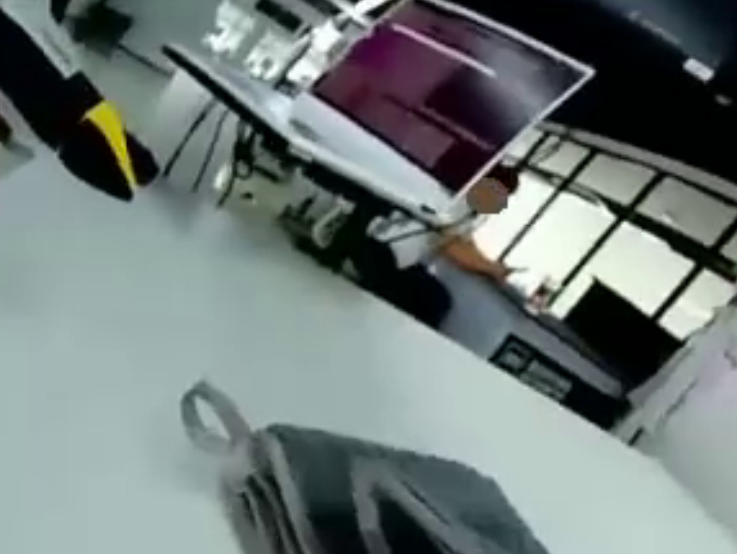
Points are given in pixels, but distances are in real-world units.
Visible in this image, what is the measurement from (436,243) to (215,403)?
2500 millimetres

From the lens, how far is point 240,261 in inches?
19.85

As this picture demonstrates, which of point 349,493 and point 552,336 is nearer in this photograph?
point 349,493

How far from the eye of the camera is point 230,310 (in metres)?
0.389

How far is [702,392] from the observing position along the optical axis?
2297 millimetres

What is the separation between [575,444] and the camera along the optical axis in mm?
675

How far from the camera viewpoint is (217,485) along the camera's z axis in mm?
213

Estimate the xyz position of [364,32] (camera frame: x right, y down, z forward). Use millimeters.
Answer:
(-37, -378, 792)

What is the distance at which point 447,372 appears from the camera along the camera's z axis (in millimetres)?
591

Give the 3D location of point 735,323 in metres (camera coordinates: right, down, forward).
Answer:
(1.782, 0.154, 2.249)

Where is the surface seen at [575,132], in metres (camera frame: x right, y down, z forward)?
(2.071, -1.642, 5.493)

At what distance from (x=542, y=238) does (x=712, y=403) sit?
3008mm

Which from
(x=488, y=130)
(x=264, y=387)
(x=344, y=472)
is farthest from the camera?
(x=488, y=130)

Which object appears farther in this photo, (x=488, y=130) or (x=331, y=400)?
(x=488, y=130)

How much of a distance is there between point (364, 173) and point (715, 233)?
400.1 centimetres

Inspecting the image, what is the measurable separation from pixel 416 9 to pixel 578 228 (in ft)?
14.554

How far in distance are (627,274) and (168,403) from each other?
4.357 m

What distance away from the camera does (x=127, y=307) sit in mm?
301

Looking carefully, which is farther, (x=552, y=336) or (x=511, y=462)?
(x=552, y=336)

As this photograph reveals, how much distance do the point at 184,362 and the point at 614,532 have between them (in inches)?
16.27

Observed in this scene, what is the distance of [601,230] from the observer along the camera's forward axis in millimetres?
4533

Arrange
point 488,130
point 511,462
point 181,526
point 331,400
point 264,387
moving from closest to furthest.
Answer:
point 181,526 < point 264,387 < point 331,400 < point 511,462 < point 488,130

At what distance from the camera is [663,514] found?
0.613m
